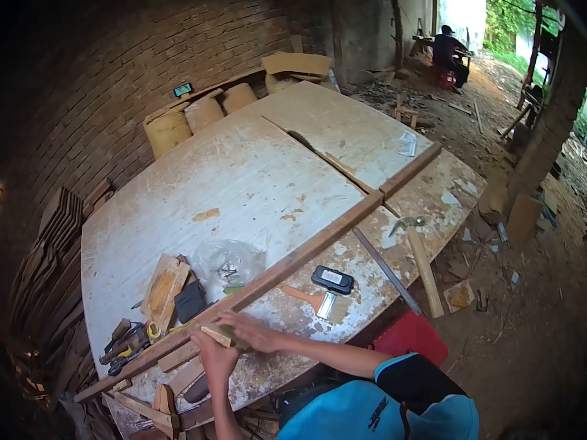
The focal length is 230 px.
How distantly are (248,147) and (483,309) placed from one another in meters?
1.83

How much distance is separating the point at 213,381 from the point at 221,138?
106.9cm

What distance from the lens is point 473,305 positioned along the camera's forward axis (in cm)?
110.2

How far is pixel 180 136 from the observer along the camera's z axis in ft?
5.58

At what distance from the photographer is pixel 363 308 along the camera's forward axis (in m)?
0.53

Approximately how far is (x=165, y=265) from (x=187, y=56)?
1.97 meters

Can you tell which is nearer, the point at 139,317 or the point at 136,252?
the point at 139,317

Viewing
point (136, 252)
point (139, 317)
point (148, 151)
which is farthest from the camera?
point (148, 151)

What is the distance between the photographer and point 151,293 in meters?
0.60

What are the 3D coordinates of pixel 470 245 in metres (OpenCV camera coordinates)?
(1.343, 0.180, 1.316)

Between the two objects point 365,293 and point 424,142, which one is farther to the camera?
point 424,142

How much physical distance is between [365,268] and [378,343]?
0.39 m

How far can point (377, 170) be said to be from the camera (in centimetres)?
76.8

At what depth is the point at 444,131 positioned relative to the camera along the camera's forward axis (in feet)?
7.15

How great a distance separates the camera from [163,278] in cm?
61.4

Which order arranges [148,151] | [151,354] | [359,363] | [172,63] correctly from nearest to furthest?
1. [359,363]
2. [151,354]
3. [172,63]
4. [148,151]

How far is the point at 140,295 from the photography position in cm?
65.0

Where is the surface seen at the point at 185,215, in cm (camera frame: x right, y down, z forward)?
(-42.3, -2.1, 81.1)

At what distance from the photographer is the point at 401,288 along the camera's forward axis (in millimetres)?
531

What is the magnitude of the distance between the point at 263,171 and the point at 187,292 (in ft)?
1.71

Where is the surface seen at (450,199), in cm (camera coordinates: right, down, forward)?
(54.8, -7.8, 64.8)

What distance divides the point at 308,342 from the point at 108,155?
2335 mm

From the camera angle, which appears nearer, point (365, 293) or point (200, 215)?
point (365, 293)
